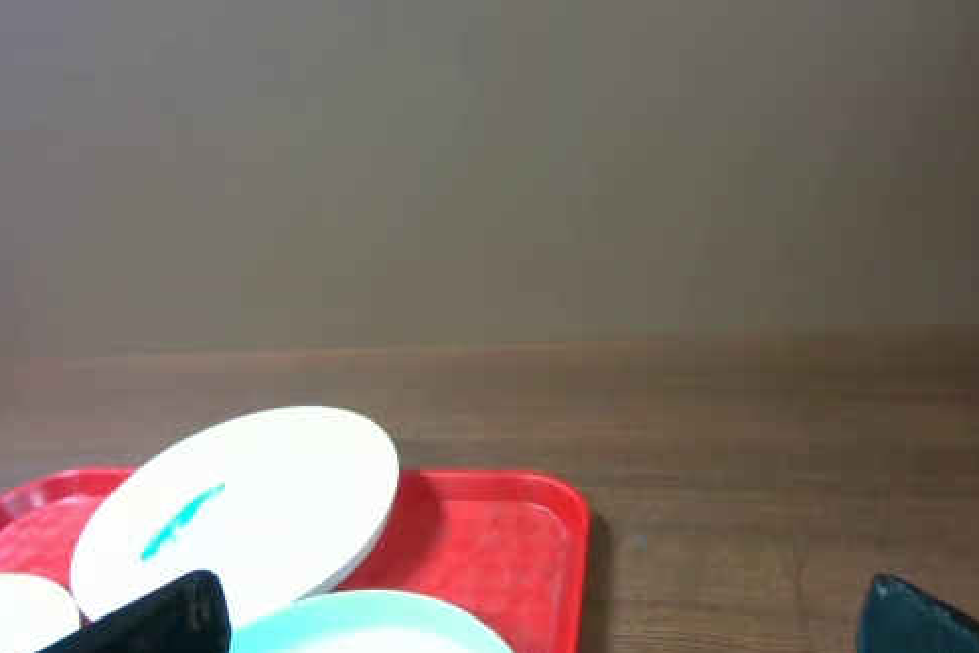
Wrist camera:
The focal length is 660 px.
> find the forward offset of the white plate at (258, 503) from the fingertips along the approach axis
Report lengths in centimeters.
Estimated 26.9 cm.
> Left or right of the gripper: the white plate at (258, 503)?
It's left for the white plate at (258, 503).
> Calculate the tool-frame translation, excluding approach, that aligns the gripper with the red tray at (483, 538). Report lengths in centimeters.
The sideways and vertical offset from the gripper's axis to the red tray at (483, 538) is 3.6 cm left and 18.1 cm down.
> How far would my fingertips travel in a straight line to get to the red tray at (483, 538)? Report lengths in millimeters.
It's 298 mm.
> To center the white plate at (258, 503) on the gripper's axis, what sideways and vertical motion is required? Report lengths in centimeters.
The gripper should go 18.3 cm left and 18.4 cm down.
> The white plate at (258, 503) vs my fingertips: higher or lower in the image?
The white plate at (258, 503) is higher in the image.
